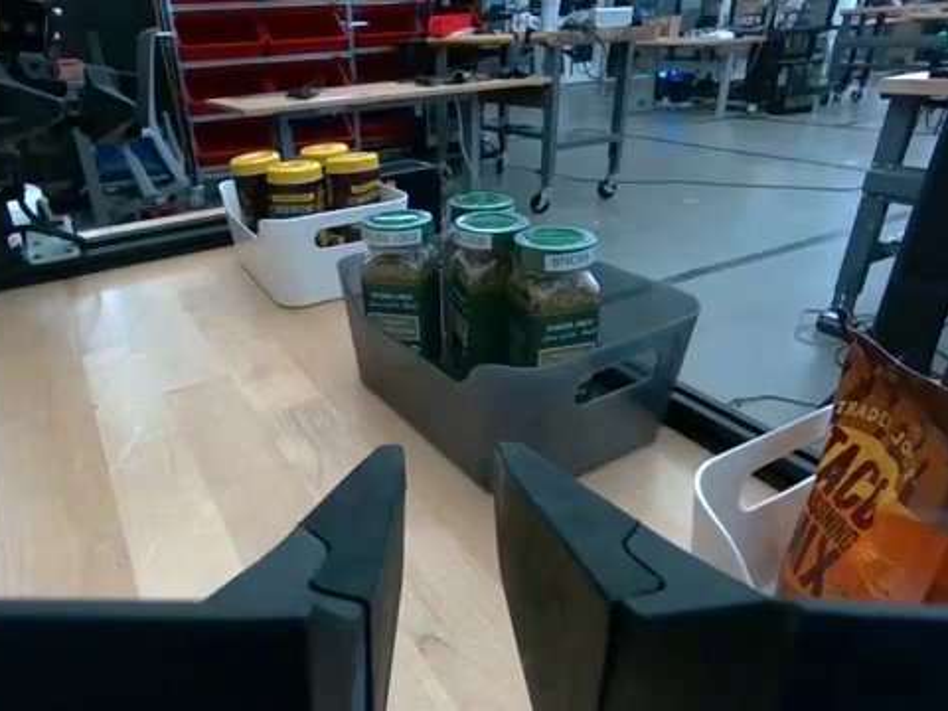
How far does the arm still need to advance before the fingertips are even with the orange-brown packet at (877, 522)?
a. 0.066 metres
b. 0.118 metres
a.
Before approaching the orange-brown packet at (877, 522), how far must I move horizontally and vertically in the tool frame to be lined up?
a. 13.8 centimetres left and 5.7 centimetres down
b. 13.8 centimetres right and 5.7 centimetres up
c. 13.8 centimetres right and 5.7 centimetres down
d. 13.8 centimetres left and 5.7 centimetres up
c.
